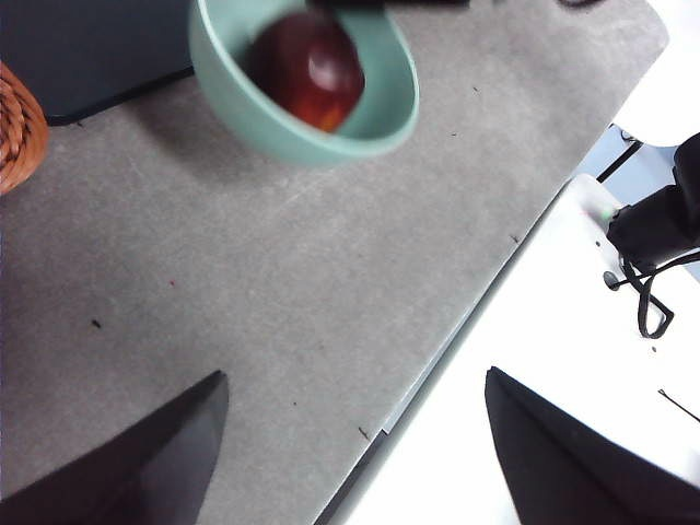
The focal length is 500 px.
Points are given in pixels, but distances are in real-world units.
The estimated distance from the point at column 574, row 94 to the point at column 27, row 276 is 55.8 centimeters.
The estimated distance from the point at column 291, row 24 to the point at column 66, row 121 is 14.2 centimeters.
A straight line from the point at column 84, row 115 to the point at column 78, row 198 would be 5.5 centimeters long.
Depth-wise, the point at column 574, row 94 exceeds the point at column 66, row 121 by 28.2 centimeters.
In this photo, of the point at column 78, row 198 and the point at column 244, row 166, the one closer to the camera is the point at column 78, row 198.
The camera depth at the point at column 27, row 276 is 24.9 centimeters.
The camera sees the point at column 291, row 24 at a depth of 26.0 centimeters.
